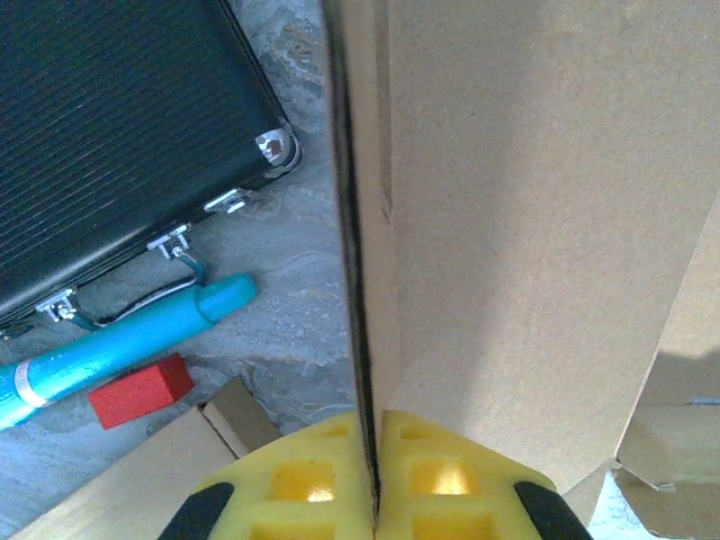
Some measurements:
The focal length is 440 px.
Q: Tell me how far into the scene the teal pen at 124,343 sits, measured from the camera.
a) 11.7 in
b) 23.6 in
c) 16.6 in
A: a) 11.7 in
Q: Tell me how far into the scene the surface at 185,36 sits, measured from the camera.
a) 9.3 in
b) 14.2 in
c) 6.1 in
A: a) 9.3 in
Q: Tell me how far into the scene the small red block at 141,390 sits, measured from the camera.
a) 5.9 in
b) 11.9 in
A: b) 11.9 in
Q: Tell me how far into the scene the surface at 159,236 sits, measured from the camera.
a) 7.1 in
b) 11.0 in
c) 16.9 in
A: b) 11.0 in
